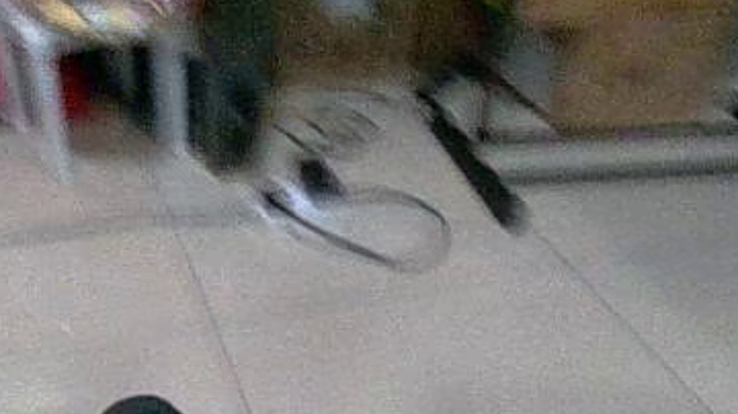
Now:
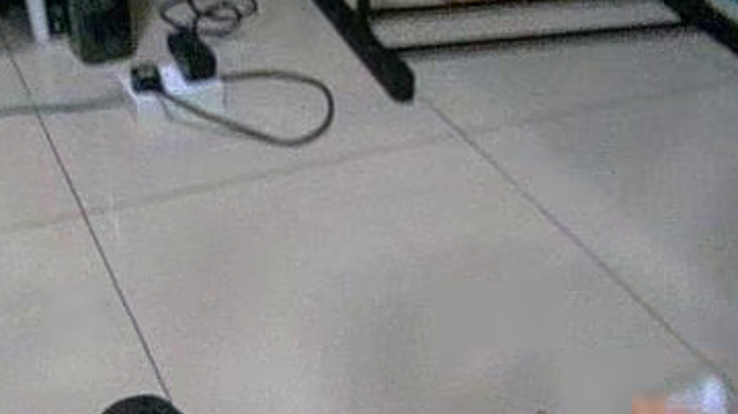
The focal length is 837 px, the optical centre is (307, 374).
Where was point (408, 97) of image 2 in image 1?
[519, 226]
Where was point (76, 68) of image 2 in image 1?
[210, 183]
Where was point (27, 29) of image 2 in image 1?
[169, 145]
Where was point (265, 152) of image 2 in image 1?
[380, 273]
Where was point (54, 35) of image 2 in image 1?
[192, 152]
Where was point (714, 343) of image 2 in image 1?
out of view
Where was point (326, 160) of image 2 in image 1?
[436, 284]
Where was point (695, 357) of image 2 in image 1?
out of view
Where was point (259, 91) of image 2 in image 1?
[377, 213]
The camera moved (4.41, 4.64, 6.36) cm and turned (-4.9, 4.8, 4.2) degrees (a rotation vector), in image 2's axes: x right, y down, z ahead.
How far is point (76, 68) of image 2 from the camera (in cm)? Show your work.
Same point in image 1: (210, 183)
Lens distortion: small
Without the rotation = (210, 183) rotated by (4.9, -4.8, -4.2) degrees = (118, 113)
Shift in y = 113 − 68 = 45 px
Pixels from centre = 113 − 374 = -261 px
Depth = (focal length × move down − pixels from centre × move ahead) ÷ shift = (837 × 4.64 − (-261) × 6.36) ÷ 45 = (3883.68 − (-1659.96)) ÷ 45 = 5543.64 ÷ 45 = 123.2 cm
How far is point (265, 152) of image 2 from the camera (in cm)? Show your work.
Same point in image 1: (380, 273)
Lens distortion: small
Without the rotation = (380, 273) rotated by (4.9, -4.8, -4.2) degrees = (300, 197)
Shift in y = 197 − 152 = 45 px
Pixels from centre = 197 − 374 = -177 px
Depth = (focal length × move down − pixels from centre × move ahead) ÷ shift = (837 × 4.64 − (-177) × 6.36) ÷ 45 = (3883.68 − (-1125.72)) ÷ 45 = 5009.4 ÷ 45 = 111.3 cm
